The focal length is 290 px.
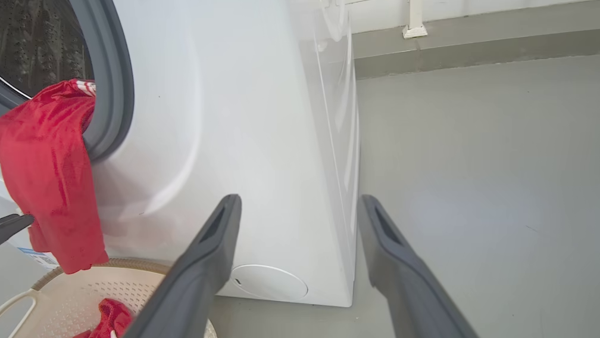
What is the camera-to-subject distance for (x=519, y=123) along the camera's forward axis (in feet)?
2.04

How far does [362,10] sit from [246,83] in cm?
88.6

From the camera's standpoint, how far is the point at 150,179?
11.95 inches

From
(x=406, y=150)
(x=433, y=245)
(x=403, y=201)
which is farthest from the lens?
(x=406, y=150)

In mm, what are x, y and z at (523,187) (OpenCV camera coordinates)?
(387, 32, 506)

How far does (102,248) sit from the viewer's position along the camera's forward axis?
1.083 feet

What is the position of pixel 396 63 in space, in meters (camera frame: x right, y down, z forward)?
(0.289, -0.316, 0.861)

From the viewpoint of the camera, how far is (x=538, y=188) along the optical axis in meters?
0.50

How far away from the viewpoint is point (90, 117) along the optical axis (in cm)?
28.9

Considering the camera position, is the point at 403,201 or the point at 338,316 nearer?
the point at 338,316

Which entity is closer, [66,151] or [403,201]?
[66,151]

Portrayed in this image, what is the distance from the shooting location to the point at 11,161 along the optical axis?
0.879 ft

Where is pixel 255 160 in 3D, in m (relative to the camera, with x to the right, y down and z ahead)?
(-0.035, -0.007, 0.232)

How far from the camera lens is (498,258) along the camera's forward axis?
16.83 inches

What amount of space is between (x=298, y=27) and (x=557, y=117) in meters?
0.70

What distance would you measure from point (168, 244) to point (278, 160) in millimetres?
221

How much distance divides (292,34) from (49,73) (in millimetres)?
545

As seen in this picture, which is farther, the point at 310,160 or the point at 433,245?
the point at 433,245

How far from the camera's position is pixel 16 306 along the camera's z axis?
0.39 meters

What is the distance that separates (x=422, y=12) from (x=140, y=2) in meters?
1.00

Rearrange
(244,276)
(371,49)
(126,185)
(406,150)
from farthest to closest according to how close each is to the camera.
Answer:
(371,49), (406,150), (244,276), (126,185)

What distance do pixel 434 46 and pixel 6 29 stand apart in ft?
3.17

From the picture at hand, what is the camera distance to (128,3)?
0.593 ft
